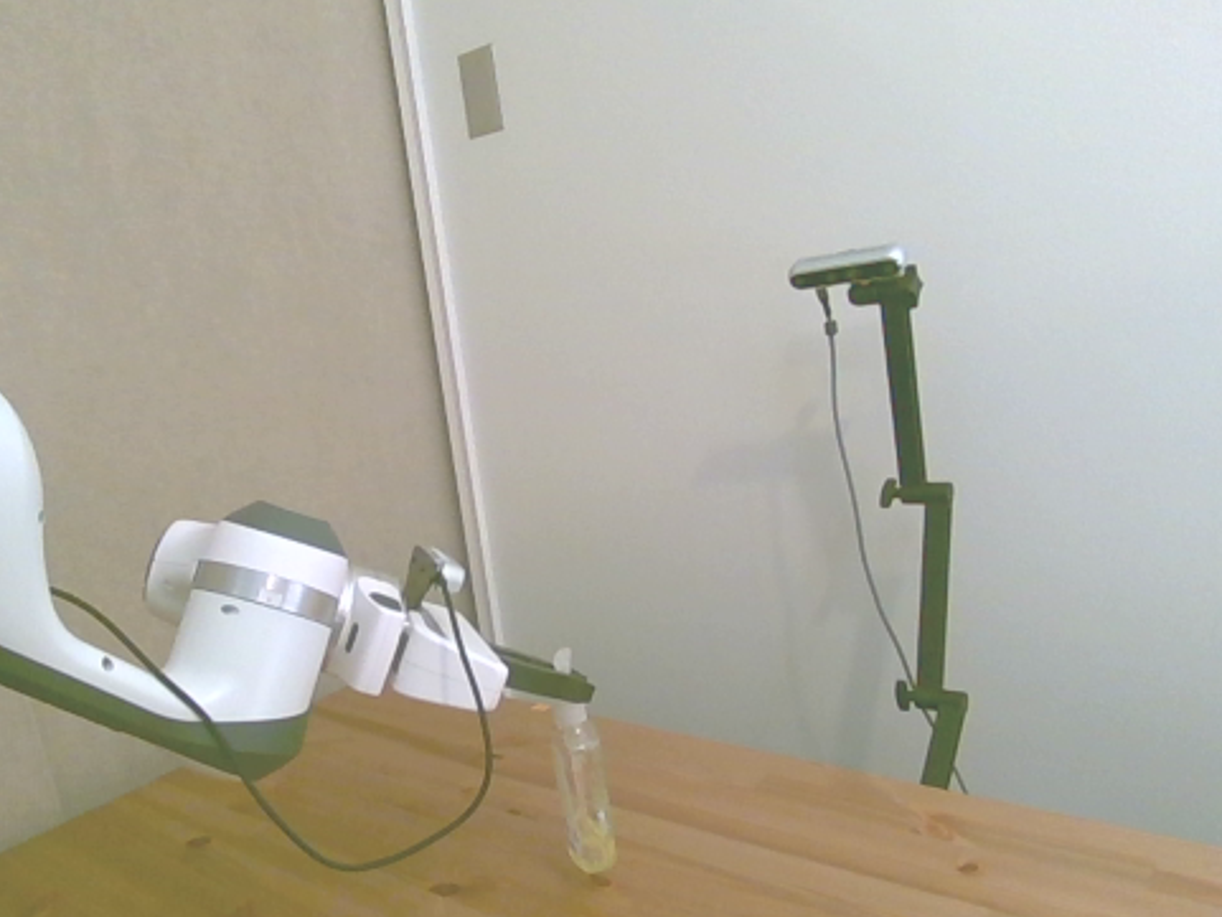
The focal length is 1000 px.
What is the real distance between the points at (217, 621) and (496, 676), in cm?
19.7
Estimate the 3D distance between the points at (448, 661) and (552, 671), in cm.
13.1
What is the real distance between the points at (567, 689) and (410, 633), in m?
0.169
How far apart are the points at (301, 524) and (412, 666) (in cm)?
12.9
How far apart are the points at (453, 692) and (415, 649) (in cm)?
4.1
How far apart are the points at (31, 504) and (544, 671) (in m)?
0.415
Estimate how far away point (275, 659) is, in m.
0.629
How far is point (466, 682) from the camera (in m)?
0.704
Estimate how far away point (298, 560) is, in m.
0.640
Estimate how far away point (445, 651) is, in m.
0.700
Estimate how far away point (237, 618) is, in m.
0.625
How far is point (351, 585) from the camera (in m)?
0.746
